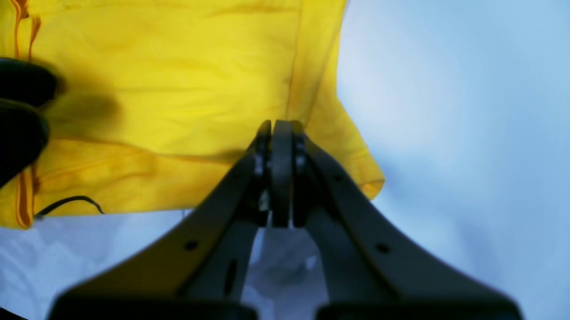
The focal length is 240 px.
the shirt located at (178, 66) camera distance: 152 mm
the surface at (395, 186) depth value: 170 mm
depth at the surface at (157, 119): 156 mm
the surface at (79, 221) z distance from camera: 174 mm
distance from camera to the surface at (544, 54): 155 mm
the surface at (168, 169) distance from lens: 160 mm
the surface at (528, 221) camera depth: 166 mm
